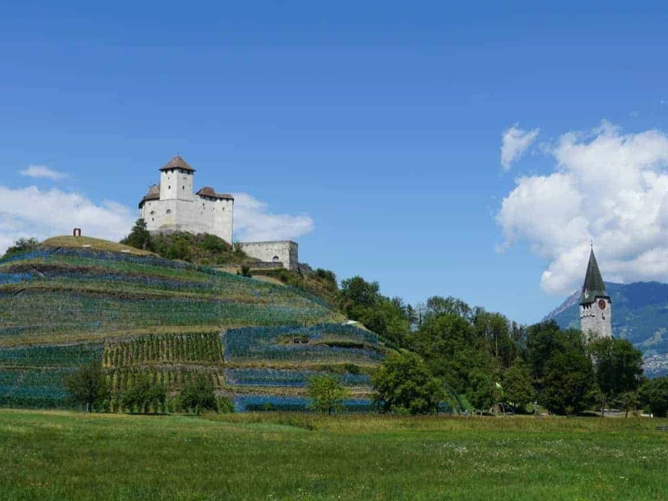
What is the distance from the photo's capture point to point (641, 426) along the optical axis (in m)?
68.2

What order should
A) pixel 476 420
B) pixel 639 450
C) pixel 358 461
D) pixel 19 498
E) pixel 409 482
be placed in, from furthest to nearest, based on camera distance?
pixel 476 420
pixel 639 450
pixel 358 461
pixel 409 482
pixel 19 498

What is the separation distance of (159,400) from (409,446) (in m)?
40.8

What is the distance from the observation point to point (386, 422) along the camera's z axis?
62.9 meters

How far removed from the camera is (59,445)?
3903cm

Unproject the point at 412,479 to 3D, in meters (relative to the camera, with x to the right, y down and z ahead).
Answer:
(2.98, 8.70, 31.55)

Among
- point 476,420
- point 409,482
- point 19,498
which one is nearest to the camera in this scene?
point 19,498

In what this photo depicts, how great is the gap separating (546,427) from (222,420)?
2489cm

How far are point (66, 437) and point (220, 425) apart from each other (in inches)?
646

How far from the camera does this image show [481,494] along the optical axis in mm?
28324

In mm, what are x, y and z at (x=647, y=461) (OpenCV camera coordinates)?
(14598, 9848, 38754)

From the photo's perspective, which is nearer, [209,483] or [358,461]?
[209,483]

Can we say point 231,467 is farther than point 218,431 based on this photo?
No

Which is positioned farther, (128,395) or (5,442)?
(128,395)

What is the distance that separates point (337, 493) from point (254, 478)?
163 inches

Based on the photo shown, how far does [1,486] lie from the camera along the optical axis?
27.5m

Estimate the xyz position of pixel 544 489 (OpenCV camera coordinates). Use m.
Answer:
(7.43, 8.44, 29.35)

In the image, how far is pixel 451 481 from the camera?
103ft

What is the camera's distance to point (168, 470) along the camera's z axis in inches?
1289

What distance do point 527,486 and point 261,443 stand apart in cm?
1776

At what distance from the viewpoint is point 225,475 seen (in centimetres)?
3160

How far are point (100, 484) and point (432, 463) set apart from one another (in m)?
15.0

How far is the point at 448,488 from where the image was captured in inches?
1164
